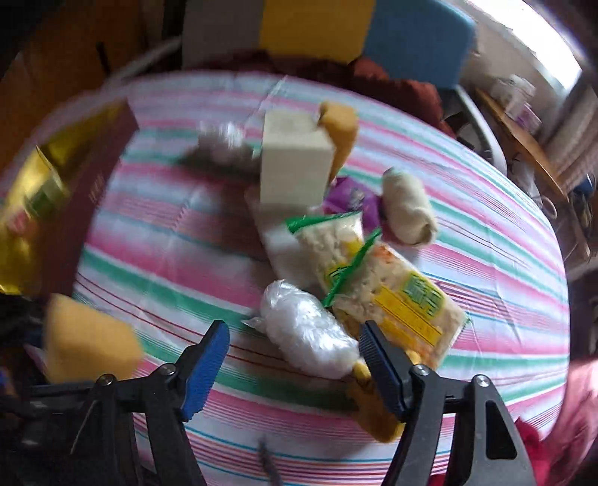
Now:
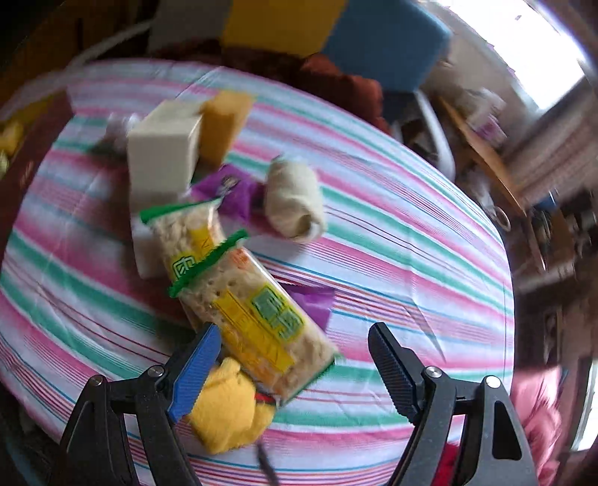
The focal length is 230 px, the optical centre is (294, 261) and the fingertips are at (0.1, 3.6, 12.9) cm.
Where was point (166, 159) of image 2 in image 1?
[305, 171]
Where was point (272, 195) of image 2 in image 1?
[398, 207]
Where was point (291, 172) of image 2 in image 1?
[410, 185]
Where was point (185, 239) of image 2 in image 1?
[338, 250]
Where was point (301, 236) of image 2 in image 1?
[422, 243]
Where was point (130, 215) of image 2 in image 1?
[259, 228]
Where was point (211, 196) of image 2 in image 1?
[345, 209]
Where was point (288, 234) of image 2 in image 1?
[409, 242]
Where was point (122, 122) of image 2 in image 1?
[220, 132]
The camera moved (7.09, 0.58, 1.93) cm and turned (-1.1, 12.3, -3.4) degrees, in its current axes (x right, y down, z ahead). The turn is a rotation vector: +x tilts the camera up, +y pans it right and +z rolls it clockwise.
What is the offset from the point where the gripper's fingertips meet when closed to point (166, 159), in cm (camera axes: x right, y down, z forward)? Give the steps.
Match in image 1: (305, 171)
Lens distortion: too large to triangulate
Estimated depth ≈ 13.5 cm
Right of the camera ≈ -9.2 cm
Down from the camera ≈ -7.3 cm
Offset = (right, down, depth) - fingertips = (-9.2, -7.3, 13.5) - (0.1, 3.6, 12.9) = (-9.3, -10.9, 0.6) cm
Would closing now pinch that exact spot? no
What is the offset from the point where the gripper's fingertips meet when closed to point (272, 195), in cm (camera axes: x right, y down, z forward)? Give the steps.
Match in image 1: (398, 207)
Lens distortion: too large to triangulate
Estimated depth ≈ 18.3 cm
Right of the camera ≈ -1.8 cm
Down from the camera ≈ -5.4 cm
Offset = (right, down, depth) - fingertips = (-1.8, -5.4, 18.3) - (0.1, 3.6, 12.9) = (-1.9, -9.0, 5.4) cm
Would closing now pinch that exact spot? no
